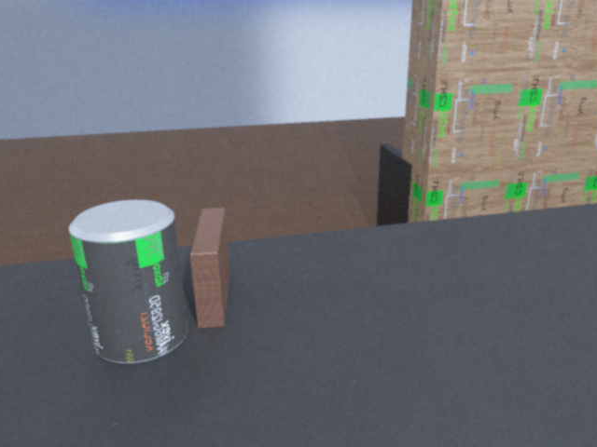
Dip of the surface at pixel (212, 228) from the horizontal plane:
0 degrees
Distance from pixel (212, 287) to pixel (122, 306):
7.6 cm
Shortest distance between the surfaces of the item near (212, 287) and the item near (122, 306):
0.8 cm
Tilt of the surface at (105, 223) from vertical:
90 degrees
